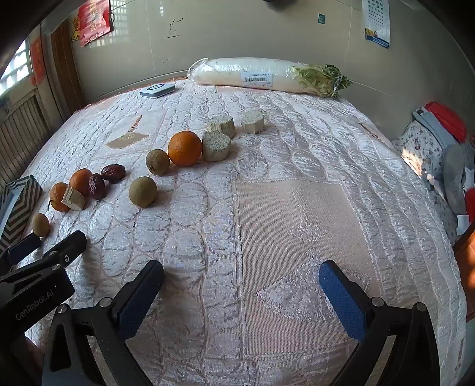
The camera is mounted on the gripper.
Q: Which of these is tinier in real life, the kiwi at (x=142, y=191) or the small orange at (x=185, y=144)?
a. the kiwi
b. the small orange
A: a. the kiwi
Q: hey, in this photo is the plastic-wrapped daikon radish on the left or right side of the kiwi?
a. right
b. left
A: a. right
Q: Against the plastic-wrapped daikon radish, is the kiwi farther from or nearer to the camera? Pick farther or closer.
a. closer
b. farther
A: a. closer
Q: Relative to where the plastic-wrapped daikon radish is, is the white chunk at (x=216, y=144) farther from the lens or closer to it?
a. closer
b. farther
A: a. closer
